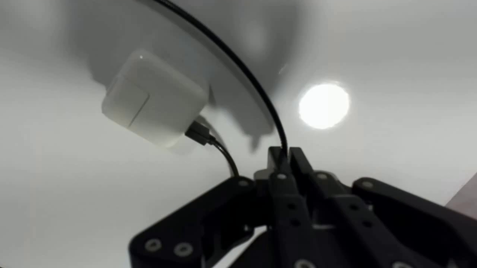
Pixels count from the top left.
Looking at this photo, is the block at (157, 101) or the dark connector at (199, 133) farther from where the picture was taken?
Between the block at (157, 101) and the dark connector at (199, 133), the greater distance from the camera belongs to the dark connector.
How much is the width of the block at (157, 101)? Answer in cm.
For the block at (157, 101), the width is 4.4 cm.
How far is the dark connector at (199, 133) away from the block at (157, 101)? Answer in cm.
The dark connector at (199, 133) and the block at (157, 101) are 4.0 cm apart.
